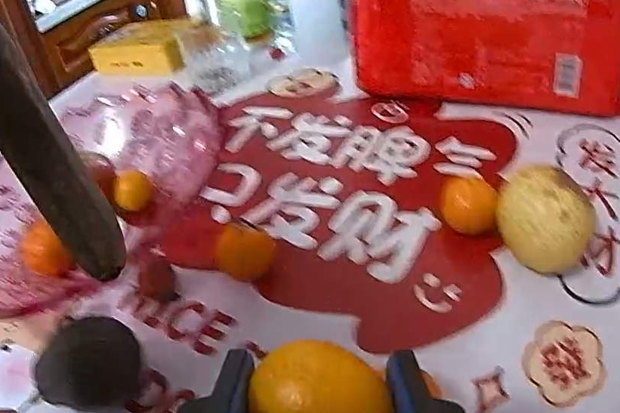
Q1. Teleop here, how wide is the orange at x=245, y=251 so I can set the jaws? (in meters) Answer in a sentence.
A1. From the image, the width of the orange at x=245, y=251 is estimated at 0.039 m.

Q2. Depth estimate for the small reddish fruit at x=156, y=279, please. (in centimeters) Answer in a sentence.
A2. The depth of the small reddish fruit at x=156, y=279 is 30.0 cm.

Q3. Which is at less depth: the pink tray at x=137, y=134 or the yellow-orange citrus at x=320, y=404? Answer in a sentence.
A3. The nearer to the camera, of the pink tray at x=137, y=134 and the yellow-orange citrus at x=320, y=404, is the yellow-orange citrus.

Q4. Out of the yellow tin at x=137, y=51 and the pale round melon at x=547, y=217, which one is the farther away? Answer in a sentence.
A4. Measured from the camera, the farther of the yellow tin at x=137, y=51 and the pale round melon at x=547, y=217 is the yellow tin.

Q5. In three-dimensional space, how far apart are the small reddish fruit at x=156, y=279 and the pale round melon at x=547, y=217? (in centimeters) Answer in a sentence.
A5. A straight line from the small reddish fruit at x=156, y=279 to the pale round melon at x=547, y=217 would be 25.4 cm long.

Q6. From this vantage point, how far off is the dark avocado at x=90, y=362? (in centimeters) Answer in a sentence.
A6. From the lens, the dark avocado at x=90, y=362 is about 22.7 cm away.

